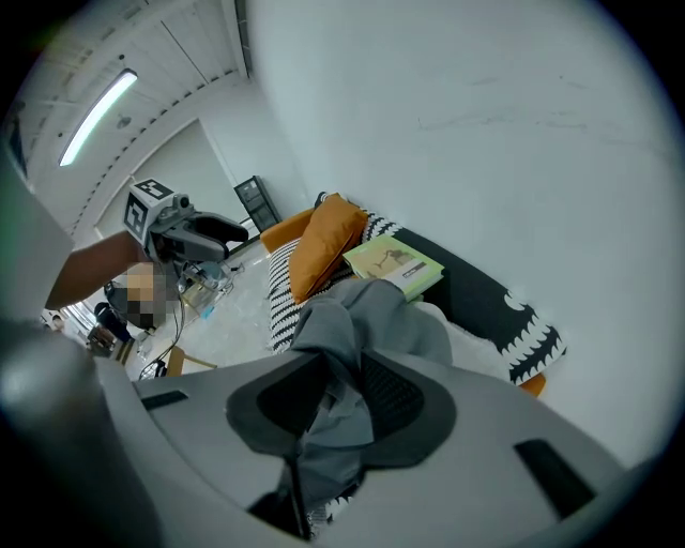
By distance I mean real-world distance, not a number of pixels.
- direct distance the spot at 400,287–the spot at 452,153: 11.5 inches
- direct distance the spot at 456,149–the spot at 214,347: 80.4 inches
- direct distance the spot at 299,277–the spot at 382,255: 17.6 inches
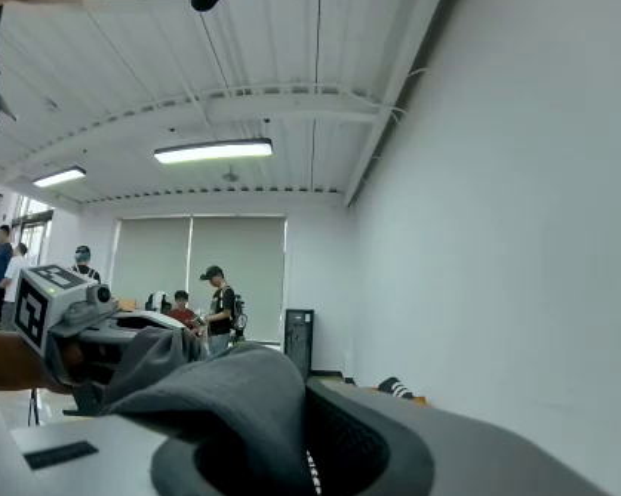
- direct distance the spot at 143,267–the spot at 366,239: 149.6 inches
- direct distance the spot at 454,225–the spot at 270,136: 79.7 inches
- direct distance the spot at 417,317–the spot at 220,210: 130.6 inches
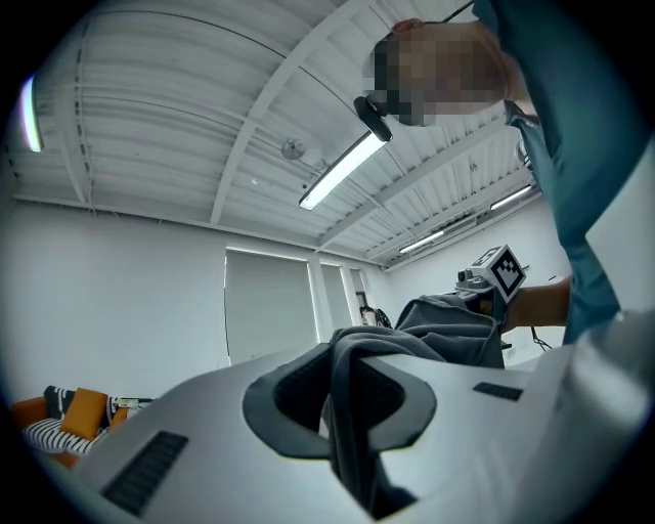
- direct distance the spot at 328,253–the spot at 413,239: 91.6 inches
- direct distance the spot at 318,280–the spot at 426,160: 108.3 inches
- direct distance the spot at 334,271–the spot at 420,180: 100.3 inches
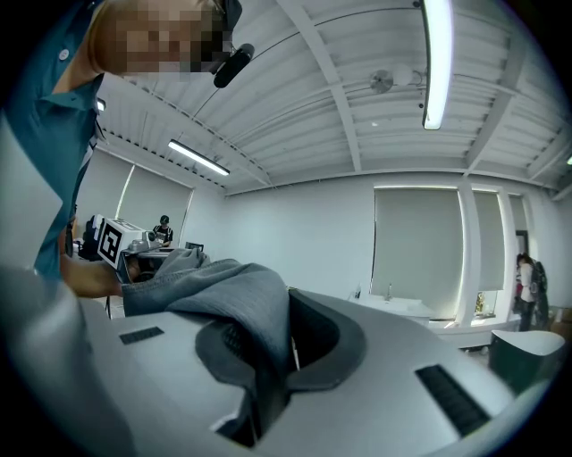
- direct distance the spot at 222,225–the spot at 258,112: 133.4 inches
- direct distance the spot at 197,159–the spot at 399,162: 128.1 inches
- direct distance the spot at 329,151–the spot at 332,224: 47.4 inches
